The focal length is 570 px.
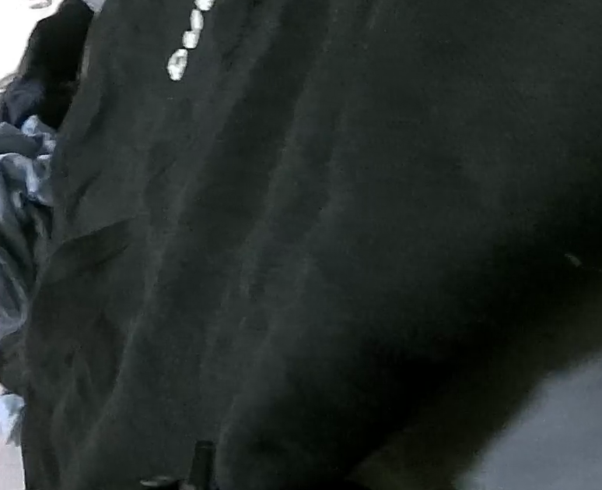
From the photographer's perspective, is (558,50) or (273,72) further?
(273,72)

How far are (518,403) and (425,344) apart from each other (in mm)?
32

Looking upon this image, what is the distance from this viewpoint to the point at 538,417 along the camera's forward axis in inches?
3.81

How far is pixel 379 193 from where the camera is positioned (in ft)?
0.285

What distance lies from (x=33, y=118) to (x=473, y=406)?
1.918ft

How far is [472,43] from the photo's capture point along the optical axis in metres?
0.081

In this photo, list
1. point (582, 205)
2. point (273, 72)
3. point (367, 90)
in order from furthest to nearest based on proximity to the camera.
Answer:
point (273, 72)
point (367, 90)
point (582, 205)

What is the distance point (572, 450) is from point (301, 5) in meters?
0.130

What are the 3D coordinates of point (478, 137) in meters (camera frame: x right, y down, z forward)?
(0.025, -0.015, 0.078)

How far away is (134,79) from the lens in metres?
0.330

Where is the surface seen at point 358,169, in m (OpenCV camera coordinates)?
(0.009, -0.012, 0.090)

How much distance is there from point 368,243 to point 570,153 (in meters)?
0.033

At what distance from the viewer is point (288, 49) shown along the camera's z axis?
0.157 m

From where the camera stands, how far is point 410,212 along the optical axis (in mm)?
83

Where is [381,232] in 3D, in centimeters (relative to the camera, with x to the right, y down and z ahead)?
(1.2, -0.2, 8.5)

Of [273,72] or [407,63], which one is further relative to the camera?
[273,72]

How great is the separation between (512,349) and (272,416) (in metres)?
0.046

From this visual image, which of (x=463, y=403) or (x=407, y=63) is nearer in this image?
(x=407, y=63)

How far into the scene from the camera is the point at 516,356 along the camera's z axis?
0.102 metres

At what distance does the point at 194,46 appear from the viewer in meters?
0.274

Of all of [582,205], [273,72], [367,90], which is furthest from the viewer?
[273,72]

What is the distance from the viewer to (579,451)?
0.089m
